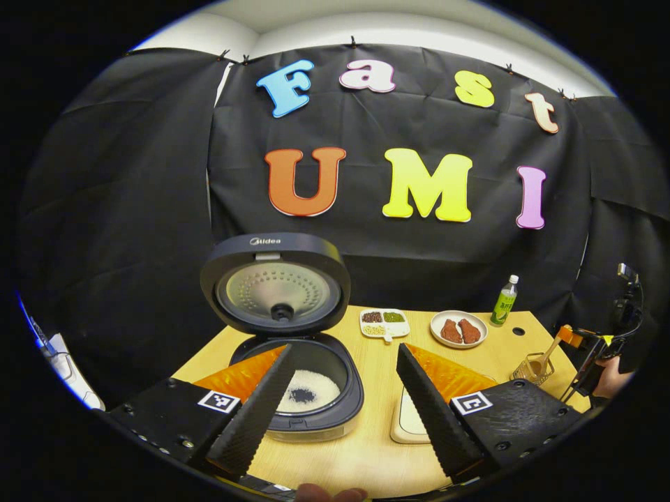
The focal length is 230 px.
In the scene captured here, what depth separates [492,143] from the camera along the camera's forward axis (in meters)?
0.580

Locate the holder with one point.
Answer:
(532, 367)

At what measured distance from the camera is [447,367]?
96 mm

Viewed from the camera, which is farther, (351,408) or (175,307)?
(175,307)

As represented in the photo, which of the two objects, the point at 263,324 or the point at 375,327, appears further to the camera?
the point at 375,327

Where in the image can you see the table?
(369, 446)

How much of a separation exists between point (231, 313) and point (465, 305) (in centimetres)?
80.5

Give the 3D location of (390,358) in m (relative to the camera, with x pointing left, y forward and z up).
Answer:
(-0.135, 0.489, -0.307)

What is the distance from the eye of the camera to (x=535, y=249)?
1.968ft

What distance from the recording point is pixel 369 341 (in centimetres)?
56.4

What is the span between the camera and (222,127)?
71.3cm

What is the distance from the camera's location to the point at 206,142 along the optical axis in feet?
2.301

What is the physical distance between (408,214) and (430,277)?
268 mm

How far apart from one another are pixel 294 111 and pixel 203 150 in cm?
40.2

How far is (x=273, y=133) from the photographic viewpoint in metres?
0.711

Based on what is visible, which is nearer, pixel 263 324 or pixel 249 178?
pixel 263 324

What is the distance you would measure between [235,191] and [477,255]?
950 mm

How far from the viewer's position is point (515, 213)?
60.7 centimetres

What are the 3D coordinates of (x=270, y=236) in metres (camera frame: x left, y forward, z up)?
(0.075, 0.251, 0.020)
